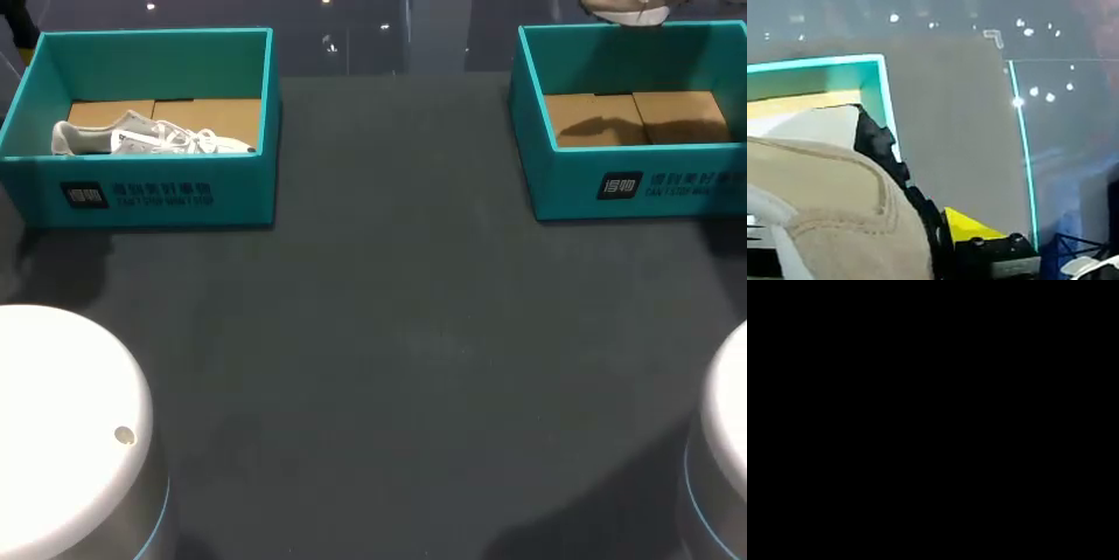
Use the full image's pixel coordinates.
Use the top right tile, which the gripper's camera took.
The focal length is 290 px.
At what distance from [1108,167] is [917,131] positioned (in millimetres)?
1645

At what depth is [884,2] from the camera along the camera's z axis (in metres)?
0.460

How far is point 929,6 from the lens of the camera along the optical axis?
1.625ft

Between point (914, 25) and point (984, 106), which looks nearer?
point (914, 25)

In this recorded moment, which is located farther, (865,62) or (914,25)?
(914,25)

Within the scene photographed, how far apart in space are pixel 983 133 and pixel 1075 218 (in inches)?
51.69

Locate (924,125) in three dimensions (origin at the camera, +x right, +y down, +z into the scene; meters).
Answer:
(-0.015, -0.025, 0.477)

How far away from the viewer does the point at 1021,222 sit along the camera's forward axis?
0.543 m

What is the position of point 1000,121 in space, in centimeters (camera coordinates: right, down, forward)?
(12.5, -3.5, 53.5)

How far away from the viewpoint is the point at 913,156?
468 mm

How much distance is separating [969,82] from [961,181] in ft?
0.577

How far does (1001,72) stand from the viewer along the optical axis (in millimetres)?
544

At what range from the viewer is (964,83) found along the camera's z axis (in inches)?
20.02

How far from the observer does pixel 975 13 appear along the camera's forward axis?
57.2 cm

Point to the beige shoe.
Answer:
(830, 229)

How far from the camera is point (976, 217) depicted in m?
0.504

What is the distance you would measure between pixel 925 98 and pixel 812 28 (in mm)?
219

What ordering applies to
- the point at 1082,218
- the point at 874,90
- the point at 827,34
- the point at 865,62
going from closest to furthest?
the point at 865,62, the point at 874,90, the point at 827,34, the point at 1082,218
